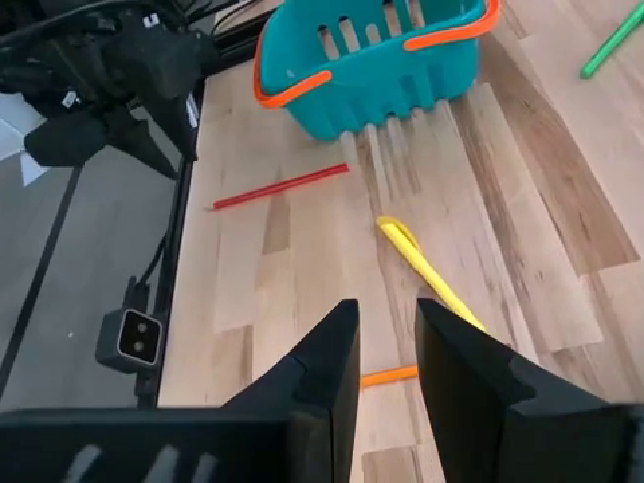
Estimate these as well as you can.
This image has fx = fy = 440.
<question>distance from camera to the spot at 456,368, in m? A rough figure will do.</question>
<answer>approximately 0.07 m</answer>
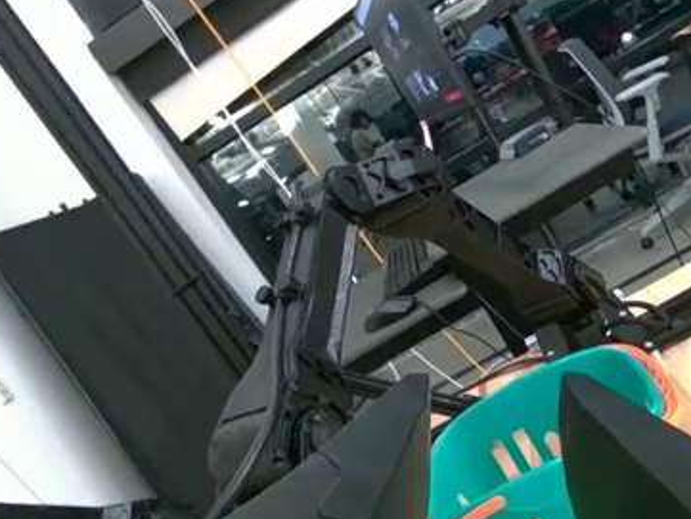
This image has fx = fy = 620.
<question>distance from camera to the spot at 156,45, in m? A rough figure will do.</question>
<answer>approximately 3.75 m</answer>
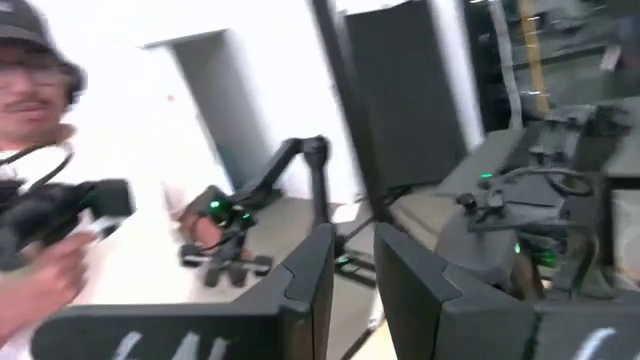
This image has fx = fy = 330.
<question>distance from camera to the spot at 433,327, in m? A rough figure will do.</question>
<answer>approximately 0.06 m</answer>
